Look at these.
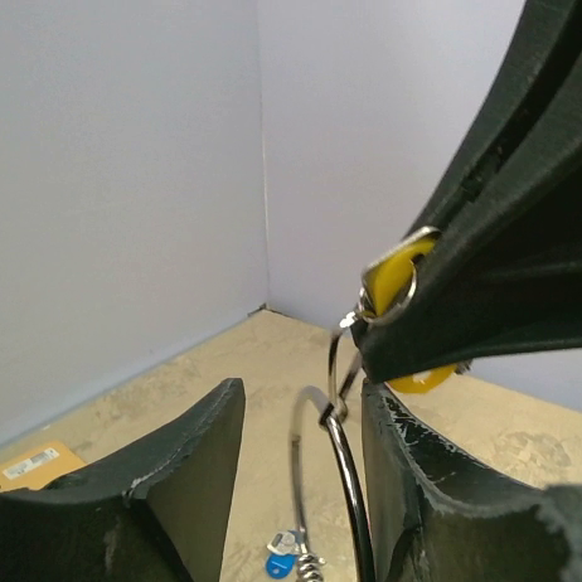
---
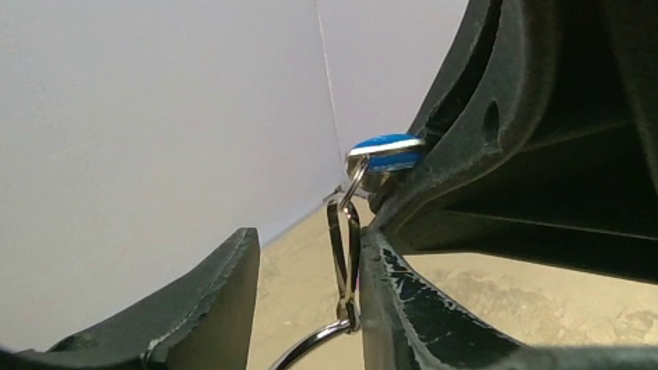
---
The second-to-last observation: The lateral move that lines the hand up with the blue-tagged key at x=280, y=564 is 3 centimetres to the left.
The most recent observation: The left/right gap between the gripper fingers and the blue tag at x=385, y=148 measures 2 centimetres to the right.
